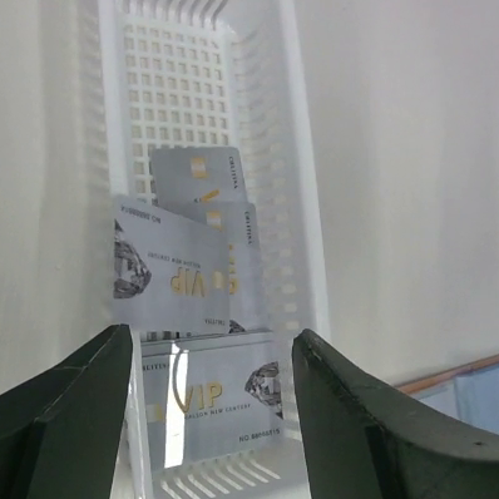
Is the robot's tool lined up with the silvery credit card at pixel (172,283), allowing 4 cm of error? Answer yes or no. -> no
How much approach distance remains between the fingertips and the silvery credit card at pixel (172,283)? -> about 7.3 cm
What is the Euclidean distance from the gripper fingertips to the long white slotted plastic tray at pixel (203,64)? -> about 18.5 cm
